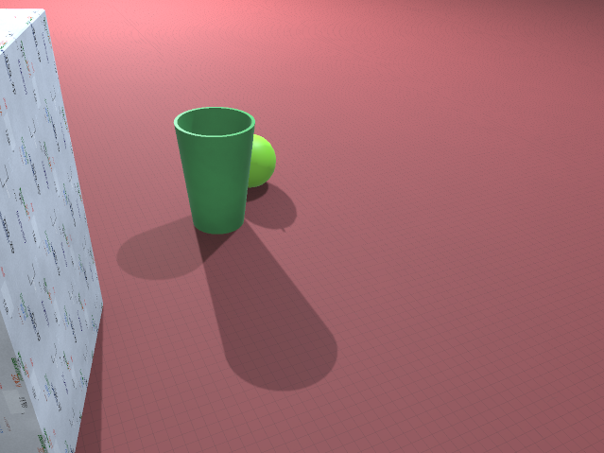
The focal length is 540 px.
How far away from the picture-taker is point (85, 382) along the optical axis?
0.355 meters

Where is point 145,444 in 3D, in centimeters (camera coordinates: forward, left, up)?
(32.5, 9.6, -13.3)

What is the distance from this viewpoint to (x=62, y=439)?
0.294 m

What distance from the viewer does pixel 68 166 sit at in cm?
34.4

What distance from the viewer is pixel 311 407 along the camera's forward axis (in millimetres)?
357

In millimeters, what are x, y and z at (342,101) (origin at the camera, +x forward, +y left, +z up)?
(863, -64, 196)

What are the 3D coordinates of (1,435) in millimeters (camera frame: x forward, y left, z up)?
(255, 145, -101)

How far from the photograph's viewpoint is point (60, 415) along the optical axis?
0.293m

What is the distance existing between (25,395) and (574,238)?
1.675ft

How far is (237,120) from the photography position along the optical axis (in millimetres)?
519

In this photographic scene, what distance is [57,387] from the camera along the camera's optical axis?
0.289 meters

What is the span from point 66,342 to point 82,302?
0.050m

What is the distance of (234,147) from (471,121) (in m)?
0.469

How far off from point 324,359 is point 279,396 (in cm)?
4.8

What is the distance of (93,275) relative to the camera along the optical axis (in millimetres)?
398

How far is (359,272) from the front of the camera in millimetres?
486
